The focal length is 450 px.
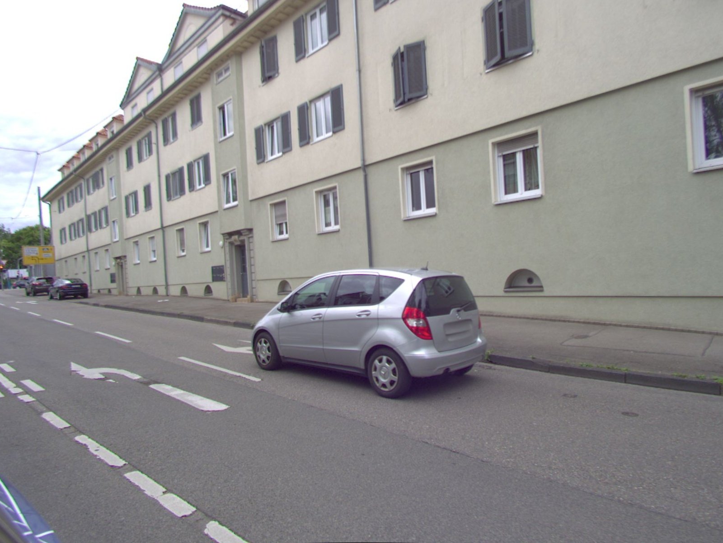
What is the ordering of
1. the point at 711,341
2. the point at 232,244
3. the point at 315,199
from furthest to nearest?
the point at 232,244 > the point at 315,199 > the point at 711,341

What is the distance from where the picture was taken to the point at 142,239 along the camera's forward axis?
27.7m

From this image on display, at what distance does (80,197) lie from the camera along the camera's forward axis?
37.8m

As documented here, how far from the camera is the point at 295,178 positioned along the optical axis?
16.0 meters

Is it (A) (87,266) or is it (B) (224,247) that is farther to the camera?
(A) (87,266)

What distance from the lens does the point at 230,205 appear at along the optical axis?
63.1 ft

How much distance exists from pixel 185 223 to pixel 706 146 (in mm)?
21322

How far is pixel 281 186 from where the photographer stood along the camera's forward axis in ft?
54.6

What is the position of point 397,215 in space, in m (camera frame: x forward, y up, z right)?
(12.69, 1.53, 1.03)

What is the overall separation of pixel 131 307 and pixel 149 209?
8.38m

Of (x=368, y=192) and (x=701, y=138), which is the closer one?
(x=701, y=138)

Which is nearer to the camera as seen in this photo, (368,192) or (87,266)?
(368,192)

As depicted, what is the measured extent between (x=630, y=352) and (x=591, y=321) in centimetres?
237

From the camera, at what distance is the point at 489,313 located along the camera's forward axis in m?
4.93

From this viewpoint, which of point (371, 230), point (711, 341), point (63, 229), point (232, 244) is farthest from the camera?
point (63, 229)

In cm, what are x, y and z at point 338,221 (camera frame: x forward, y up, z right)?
(1471, 157, -76)

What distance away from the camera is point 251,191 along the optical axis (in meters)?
18.2

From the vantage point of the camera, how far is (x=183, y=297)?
23686 millimetres

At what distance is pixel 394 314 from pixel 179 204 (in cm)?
2074

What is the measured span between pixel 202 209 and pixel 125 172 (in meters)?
11.5

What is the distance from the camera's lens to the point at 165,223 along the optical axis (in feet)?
81.2

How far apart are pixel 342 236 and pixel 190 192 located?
448 inches

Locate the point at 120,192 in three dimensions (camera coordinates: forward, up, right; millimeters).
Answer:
(30103, 5126, -16000)
